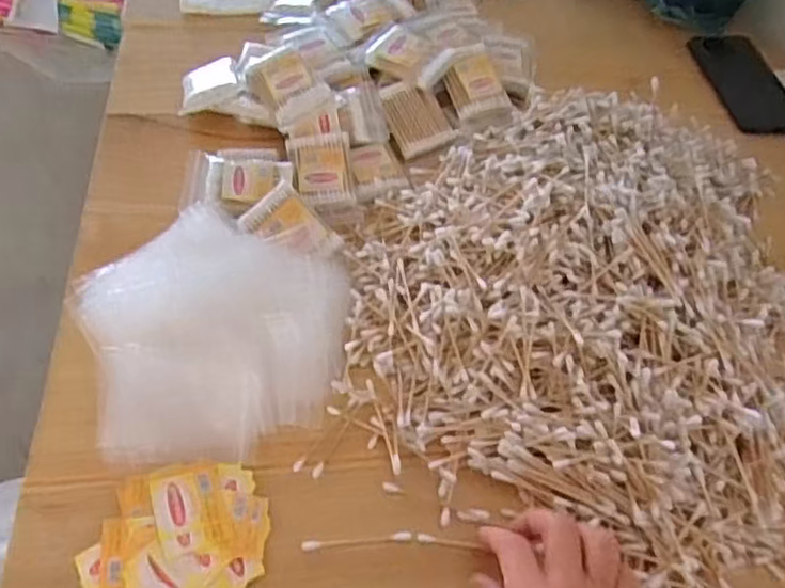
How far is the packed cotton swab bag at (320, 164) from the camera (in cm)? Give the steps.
Opposite edges: (316, 134), (324, 206)
Actual size ≈ 6.5 cm
Apparent size = √((324 - 316)² + (206 - 134)²) = 72 px
Focal length ≈ 720 px
Depth = focal length × actual size / apparent size = 720 × 6.5 / 72 = 65.0 cm
